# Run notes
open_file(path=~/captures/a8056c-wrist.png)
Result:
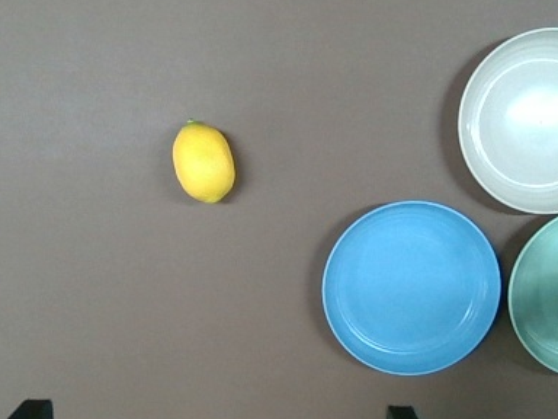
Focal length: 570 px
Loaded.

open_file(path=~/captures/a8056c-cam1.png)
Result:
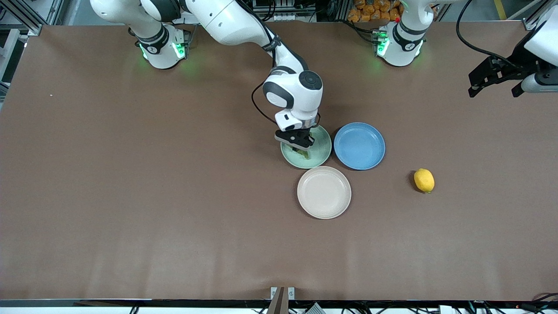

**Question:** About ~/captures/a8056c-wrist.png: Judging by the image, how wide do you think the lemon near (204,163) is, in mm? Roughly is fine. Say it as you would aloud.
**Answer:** Sixty-four millimetres.

